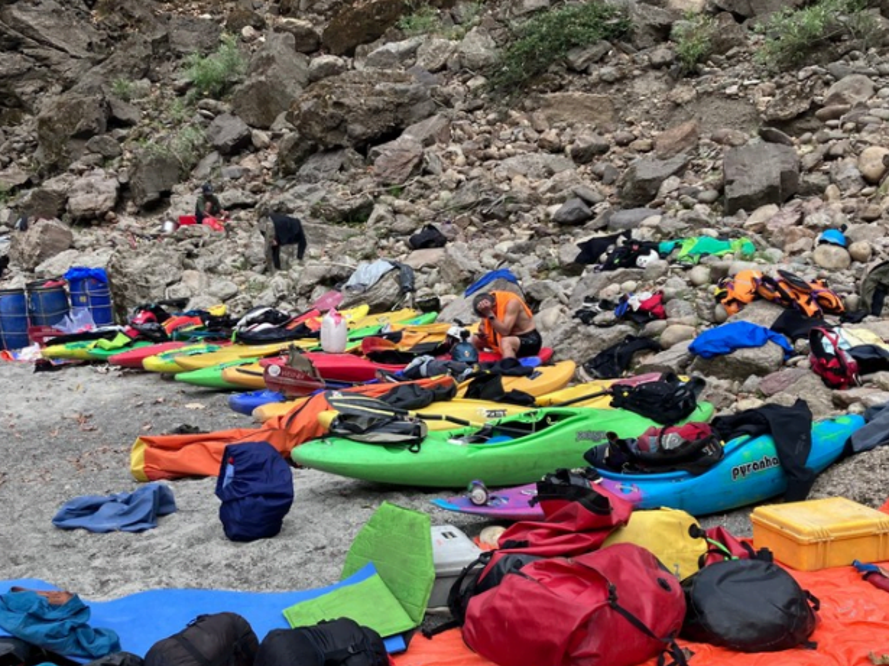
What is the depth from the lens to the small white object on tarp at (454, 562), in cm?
387.1
